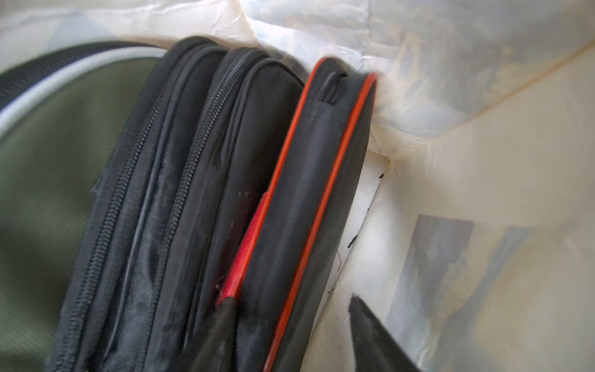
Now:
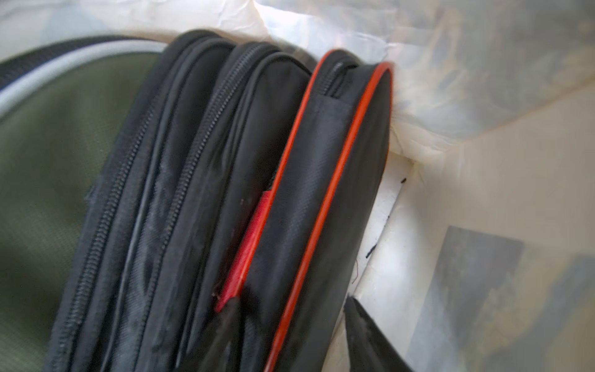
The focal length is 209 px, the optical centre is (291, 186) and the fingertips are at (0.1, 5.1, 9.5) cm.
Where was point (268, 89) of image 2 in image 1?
[259, 91]
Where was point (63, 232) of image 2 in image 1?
[71, 220]
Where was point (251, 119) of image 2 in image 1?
[245, 119]
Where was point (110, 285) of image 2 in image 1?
[117, 269]
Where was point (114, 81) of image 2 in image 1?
[121, 83]
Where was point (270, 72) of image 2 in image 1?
[261, 76]
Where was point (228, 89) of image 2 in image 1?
[224, 91]
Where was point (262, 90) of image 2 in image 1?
[254, 93]
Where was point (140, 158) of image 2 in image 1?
[145, 153]
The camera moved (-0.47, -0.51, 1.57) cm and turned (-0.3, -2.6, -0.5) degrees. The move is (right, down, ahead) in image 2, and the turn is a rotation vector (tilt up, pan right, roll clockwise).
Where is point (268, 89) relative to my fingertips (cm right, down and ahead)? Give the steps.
In image 1: (259, 91)
Lens distortion: small
Corrected for the turn = (259, 91) rotated by (0.3, 2.6, 0.5) degrees = (269, 90)
Disparity in x = 269 - 268 = 1 px, too small to triangulate
Depth by eye ≈ 9.2 cm
Right of the camera ≈ -1.0 cm
Down from the camera ≈ -4.0 cm
Offset = (right, down, depth) - fingertips = (-1.0, -4.0, 9.2) - (0.1, 5.1, 9.5) = (-1.1, -9.1, -0.3) cm
Would the fingertips close on that exact spot? no
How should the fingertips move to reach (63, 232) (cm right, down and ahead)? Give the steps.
In image 1: (71, 220)
Lens distortion: small
Corrected for the turn = (71, 220) rotated by (0.3, 2.6, 0.5) degrees = (90, 216)
Disparity in x = 90 - 63 = 27 px
Pixels from centre = 90 - 291 = -201 px
Depth = (focal length · move right - pixels from centre · move ahead) / disparity = (209 · (-0.47) - (-201) · 1.57) / 27 = (-98.23 - (-315.57)) / 27 = 217.34 / 27 = 8.0 cm
Right of the camera ≈ -8.7 cm
Down from the camera ≈ 1.6 cm
Offset = (right, down, depth) - fingertips = (-8.7, 1.6, 8.0) - (0.1, 5.1, 9.5) = (-8.8, -3.5, -1.5) cm
Would the fingertips close on that exact spot? no
